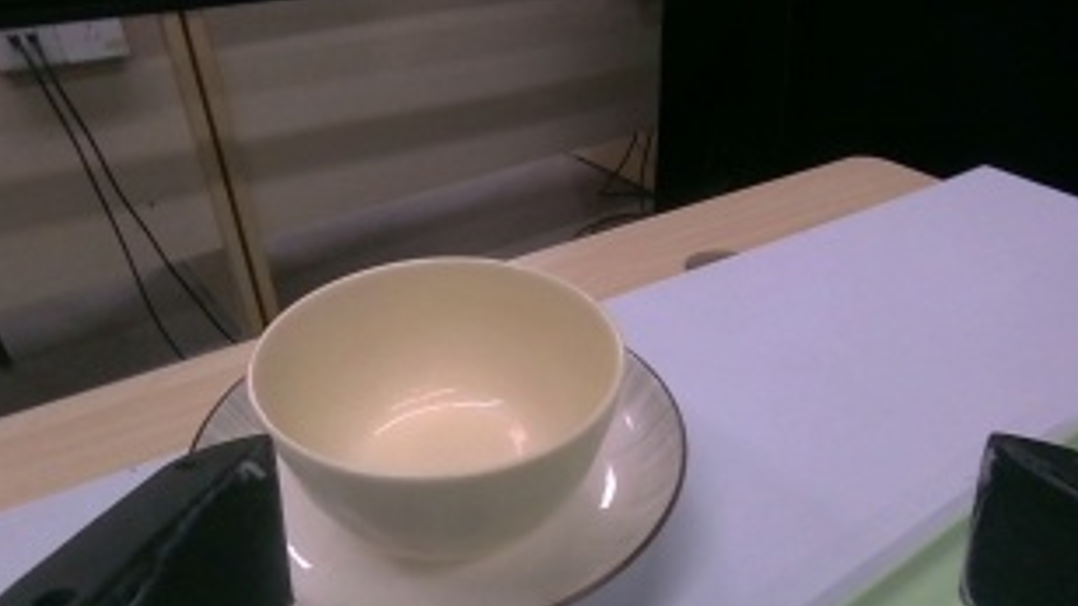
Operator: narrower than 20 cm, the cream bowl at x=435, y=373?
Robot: Yes
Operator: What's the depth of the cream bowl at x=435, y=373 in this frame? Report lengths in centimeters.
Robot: 31
